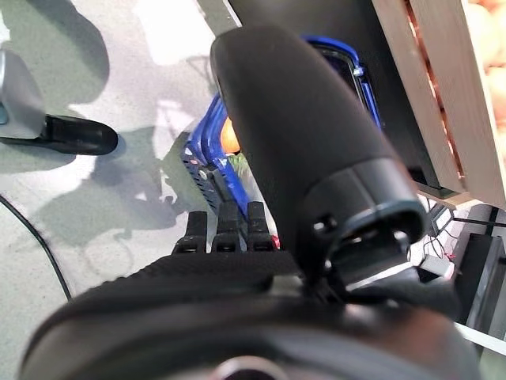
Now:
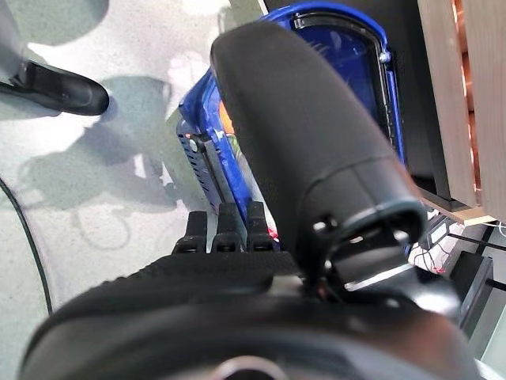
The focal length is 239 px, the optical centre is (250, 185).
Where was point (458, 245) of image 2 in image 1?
[465, 228]
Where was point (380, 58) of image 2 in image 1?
[354, 73]
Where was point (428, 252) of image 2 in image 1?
[436, 238]
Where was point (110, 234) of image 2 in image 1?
[130, 260]
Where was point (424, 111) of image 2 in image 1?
[402, 112]
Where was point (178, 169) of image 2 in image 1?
[185, 191]
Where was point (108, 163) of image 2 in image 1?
[122, 195]
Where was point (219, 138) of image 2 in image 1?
[224, 166]
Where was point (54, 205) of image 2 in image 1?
[78, 239]
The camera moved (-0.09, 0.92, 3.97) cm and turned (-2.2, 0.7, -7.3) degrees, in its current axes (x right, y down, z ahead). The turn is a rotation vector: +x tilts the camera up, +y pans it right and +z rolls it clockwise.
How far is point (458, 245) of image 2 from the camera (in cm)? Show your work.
Same point in image 1: (465, 228)
Lens distortion: small
With the camera's turn undone = (465, 228) rotated by (2.2, -0.7, 7.3) degrees = (452, 244)
Parallax in x = 452 - 458 = -6 px, too small to triangulate
Depth by eye ~ 133.9 cm
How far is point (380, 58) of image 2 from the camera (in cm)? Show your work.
Same point in image 1: (354, 73)
Lens distortion: small
With the camera's turn undone = (354, 73) rotated by (2.2, -0.7, 7.3) degrees = (366, 77)
Parallax in y = 77 - 58 = 19 px
Pixels from centre = 77 - 185 = -108 px
Depth = (focal length * move down - pixels from centre * move ahead) / parallax = (239 * 0.92 - (-108) * 3.97) / 19 = (219.88 - (-428.76)) / 19 = 648.64 / 19 = 34.1 cm
